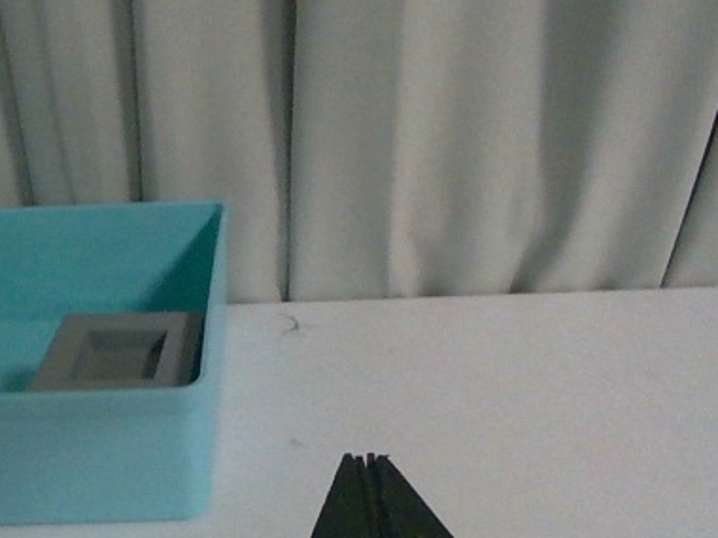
From where this photo was taken, how far away is the spot at (x=429, y=55)?
(A) 255 millimetres (B) 1122 millimetres (C) 535 millimetres

(C)

Give me the range from the camera to the spot at (x=441, y=442).
(A) 1187 millimetres (B) 490 millimetres (C) 315 millimetres (D) 762 millimetres

(B)

i need the depth for the spot at (x=99, y=6)
(A) 1442 millimetres (B) 836 millimetres (C) 485 millimetres (D) 2485 millimetres

(C)

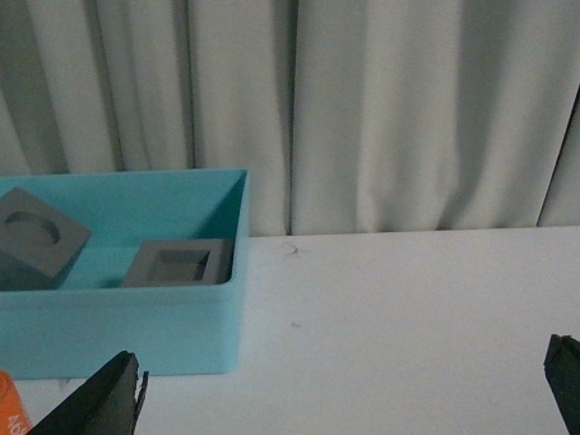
From where this photo was taken, how far away is the spot at (x=278, y=147)?
(A) 286 millimetres (B) 589 millimetres

(B)

Give me the range from the camera to the spot at (x=23, y=360).
(A) 421 millimetres (B) 598 millimetres (C) 297 millimetres

(A)

i need the depth for the spot at (x=366, y=66)
(A) 329 millimetres (B) 530 millimetres

(B)

